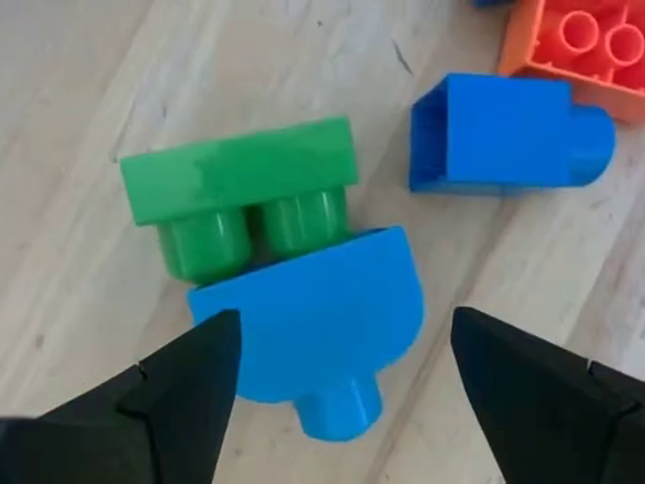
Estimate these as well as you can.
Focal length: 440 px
In 3D, how far are the fingertips from the orange block at (x=636, y=49) (m)? Answer: 0.129 m.
Identify whether the green block at (x=282, y=170) is left or right of the gripper in the image. Answer: Left.
Say how far the tool tip is from the blue block at (x=328, y=304). Give it in m. Answer: 0.013 m.
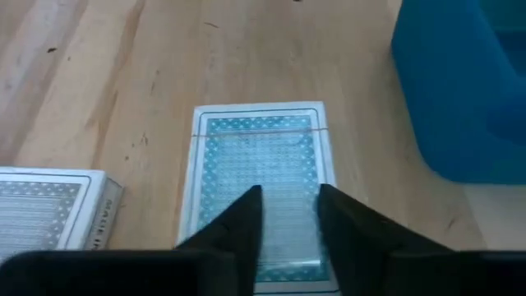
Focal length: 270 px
In 3D, how far are the fingertips from the teal card deck at (x=260, y=145) (m)? Answer: 0.036 m.
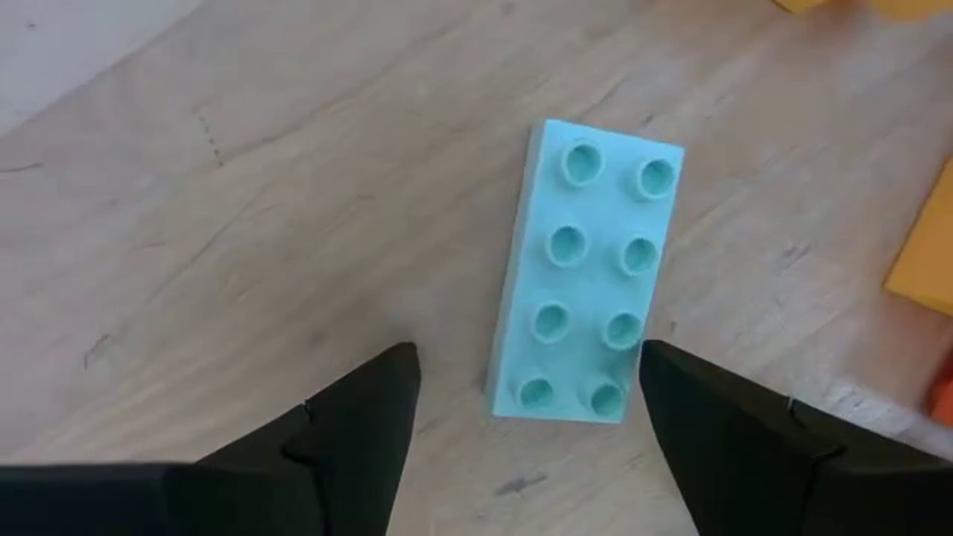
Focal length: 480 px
In 3D, how far are the fingertips from the blue block at (x=600, y=176) (m)? Answer: 0.043 m.
